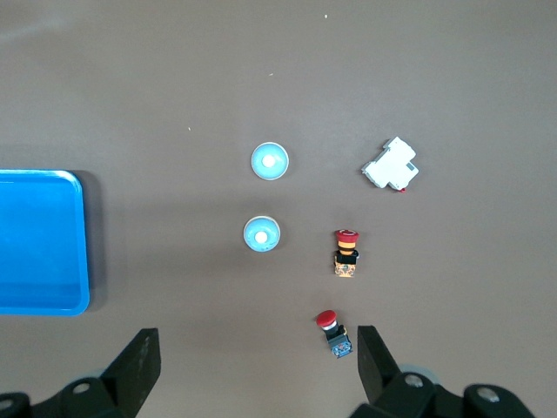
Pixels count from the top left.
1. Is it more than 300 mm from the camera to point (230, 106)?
Yep
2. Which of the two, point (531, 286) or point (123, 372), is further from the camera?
Point (531, 286)
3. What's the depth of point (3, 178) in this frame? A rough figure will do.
586 mm
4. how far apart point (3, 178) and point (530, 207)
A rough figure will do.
921 mm
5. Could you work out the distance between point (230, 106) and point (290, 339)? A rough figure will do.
434 mm
